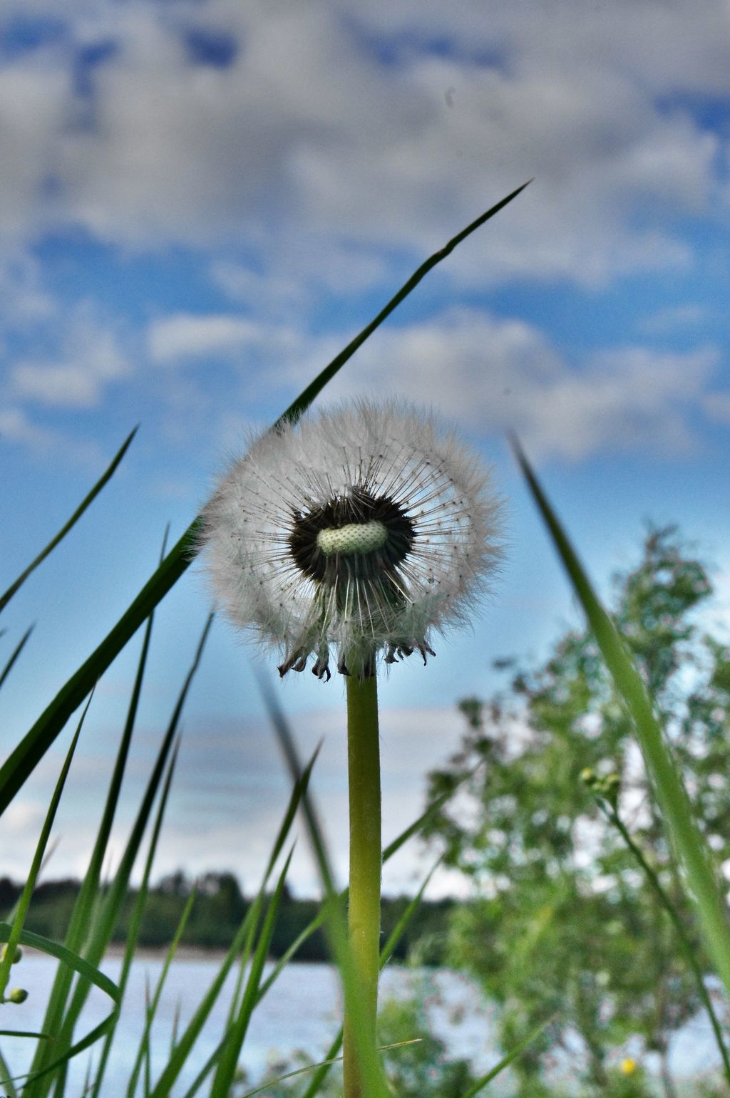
the dandelion seed_width ... 1.7 inches
distance from the green grass blade located at <386, 312> to the dandelion seed located at <353, 537> ... 1.5 inches
